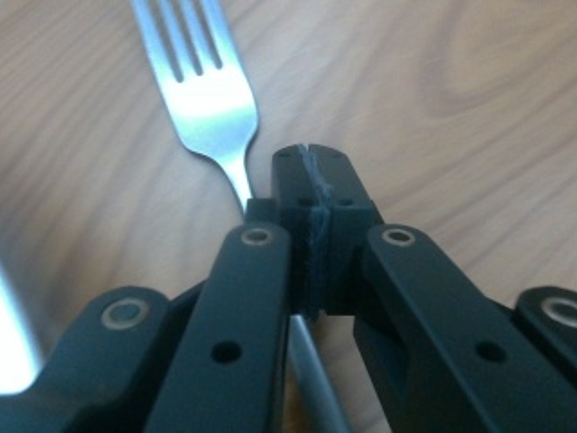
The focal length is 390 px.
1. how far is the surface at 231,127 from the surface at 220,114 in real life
5 millimetres
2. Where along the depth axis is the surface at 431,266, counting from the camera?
72 millimetres
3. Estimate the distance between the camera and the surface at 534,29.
121 millimetres
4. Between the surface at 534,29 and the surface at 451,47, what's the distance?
28 millimetres
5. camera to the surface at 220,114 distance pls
110 millimetres
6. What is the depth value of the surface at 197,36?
111 millimetres
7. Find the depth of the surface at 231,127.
110 millimetres
